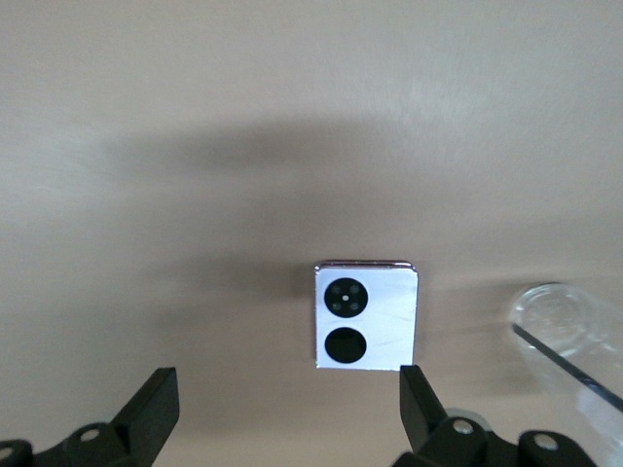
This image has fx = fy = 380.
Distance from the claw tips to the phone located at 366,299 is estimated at 5.0 inches.
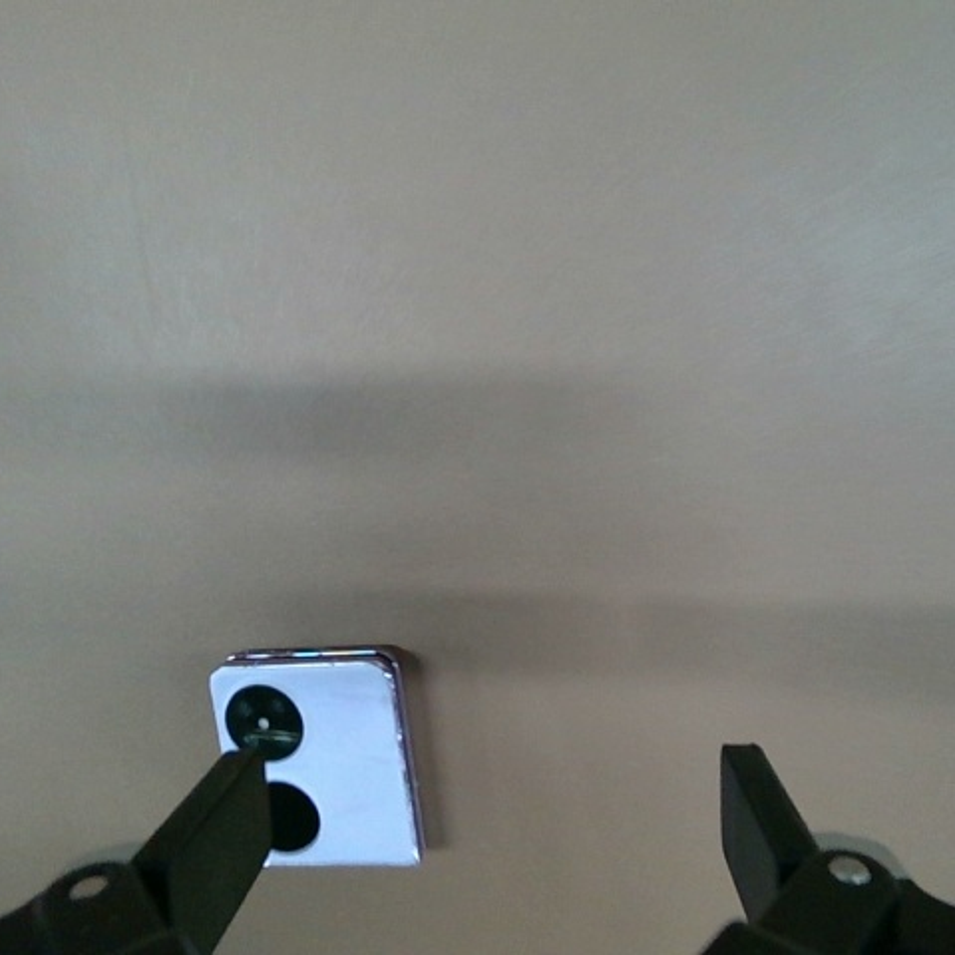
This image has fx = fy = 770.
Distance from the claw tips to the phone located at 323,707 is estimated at 5.6 inches.
